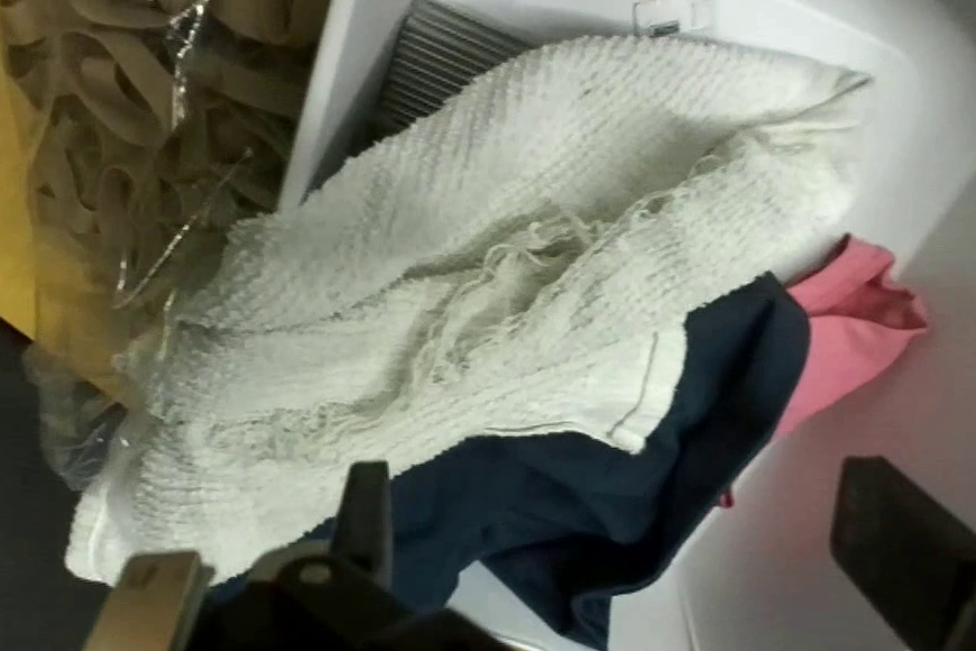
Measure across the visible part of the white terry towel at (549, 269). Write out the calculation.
Actual size ≈ 37.2 cm
Opposite edges: (68, 561), (866, 77)
Size in the image = √((866 − 68)² + (561 − 77)²) = 933 px
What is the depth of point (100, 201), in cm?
31.9
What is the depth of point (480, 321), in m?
0.30
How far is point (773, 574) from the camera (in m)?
0.43
